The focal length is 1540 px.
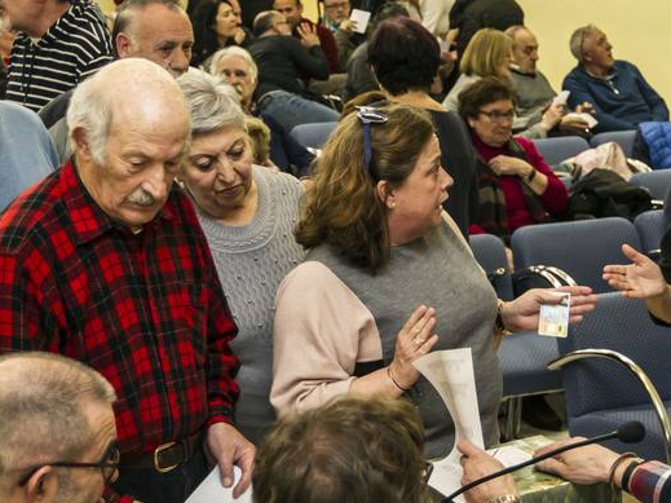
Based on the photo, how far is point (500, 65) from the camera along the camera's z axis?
6.53m

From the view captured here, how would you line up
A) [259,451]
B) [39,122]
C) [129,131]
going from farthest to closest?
[39,122] > [129,131] > [259,451]

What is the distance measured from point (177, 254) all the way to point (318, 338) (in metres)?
0.30

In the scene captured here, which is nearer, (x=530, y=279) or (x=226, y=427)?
(x=226, y=427)

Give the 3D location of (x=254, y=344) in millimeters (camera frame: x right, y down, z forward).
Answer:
(-157, 180, 3004)

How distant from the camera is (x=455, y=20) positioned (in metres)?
9.84

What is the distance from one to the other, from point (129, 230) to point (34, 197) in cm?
17

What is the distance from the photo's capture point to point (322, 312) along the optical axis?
2823 mm

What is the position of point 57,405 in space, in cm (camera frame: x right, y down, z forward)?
(-36, 20, 202)

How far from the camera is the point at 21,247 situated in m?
2.53

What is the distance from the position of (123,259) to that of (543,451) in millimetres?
773

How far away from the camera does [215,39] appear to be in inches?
446

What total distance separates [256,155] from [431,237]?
1.38 metres

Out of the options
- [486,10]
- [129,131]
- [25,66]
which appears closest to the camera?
[129,131]

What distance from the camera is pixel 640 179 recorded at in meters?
6.19

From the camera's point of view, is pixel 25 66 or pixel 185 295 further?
pixel 25 66

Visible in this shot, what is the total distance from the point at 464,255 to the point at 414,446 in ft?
4.35

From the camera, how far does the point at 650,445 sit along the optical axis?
13.2 feet

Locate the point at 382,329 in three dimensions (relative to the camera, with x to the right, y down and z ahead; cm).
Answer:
(9, 15, 289)

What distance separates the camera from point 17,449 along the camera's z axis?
2.00m

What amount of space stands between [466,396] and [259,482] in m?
0.89

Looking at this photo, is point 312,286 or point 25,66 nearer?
point 312,286

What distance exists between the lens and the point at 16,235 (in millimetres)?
2538
